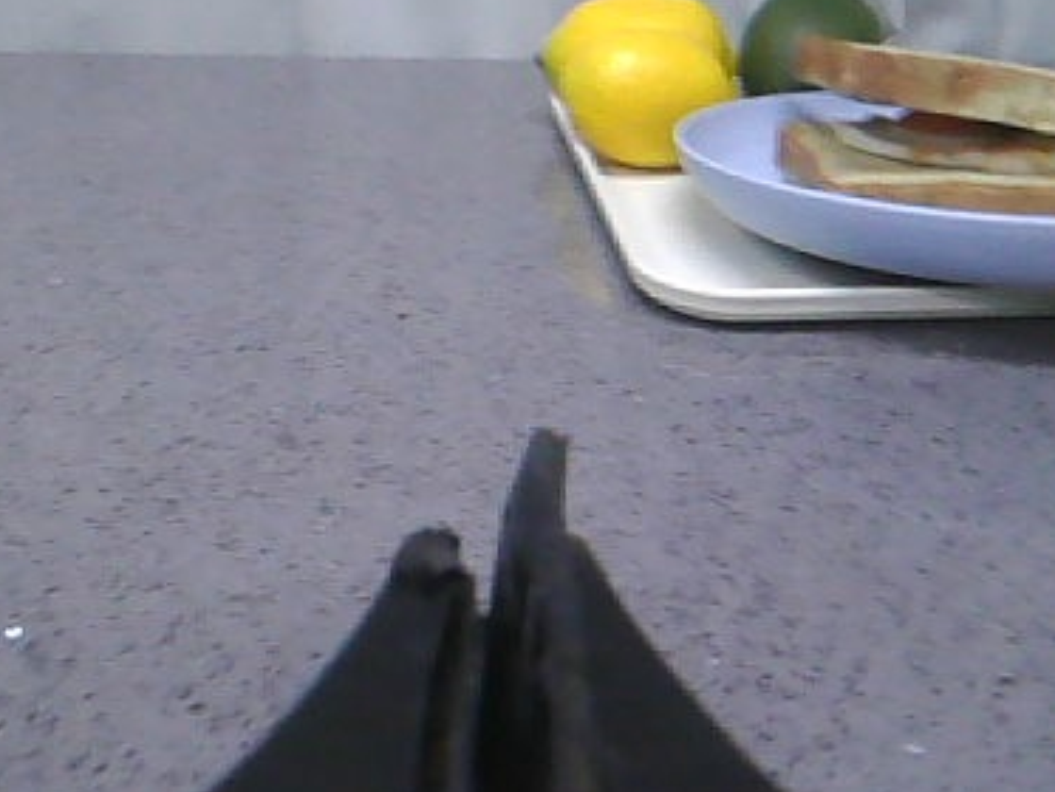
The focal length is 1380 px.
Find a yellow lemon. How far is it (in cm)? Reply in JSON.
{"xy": [629, 83], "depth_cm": 57.4}
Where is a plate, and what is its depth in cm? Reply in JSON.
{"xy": [994, 258], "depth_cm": 43.0}
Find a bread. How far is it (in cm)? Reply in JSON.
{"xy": [980, 89], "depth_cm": 48.2}
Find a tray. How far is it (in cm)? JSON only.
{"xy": [691, 258], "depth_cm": 51.4}
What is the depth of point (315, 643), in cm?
30.9
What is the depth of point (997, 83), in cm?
48.1
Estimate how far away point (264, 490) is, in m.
0.37
